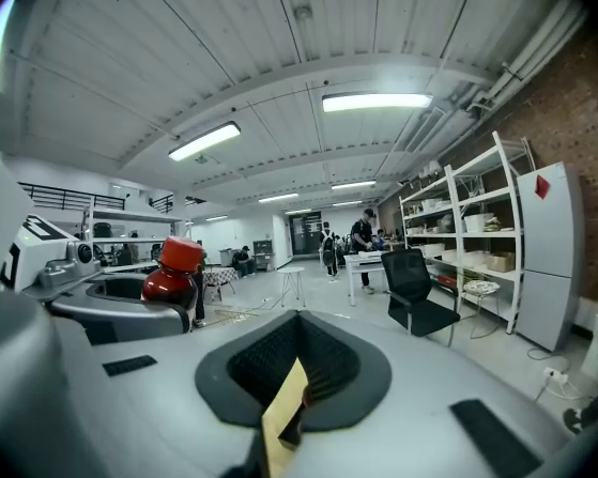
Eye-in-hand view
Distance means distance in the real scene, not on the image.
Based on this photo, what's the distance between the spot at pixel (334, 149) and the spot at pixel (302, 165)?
Close to 0.7 metres.
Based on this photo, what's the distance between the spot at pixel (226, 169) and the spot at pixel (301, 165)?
Close to 1.7 metres.
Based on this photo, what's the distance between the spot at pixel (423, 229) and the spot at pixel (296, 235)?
Close to 3.6 metres.
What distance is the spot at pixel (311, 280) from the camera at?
Roughly 4.5 metres from the viewpoint.
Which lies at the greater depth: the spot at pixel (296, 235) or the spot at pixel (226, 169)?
Probably the spot at pixel (296, 235).
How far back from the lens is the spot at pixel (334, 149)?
Estimated at 3.0 metres.
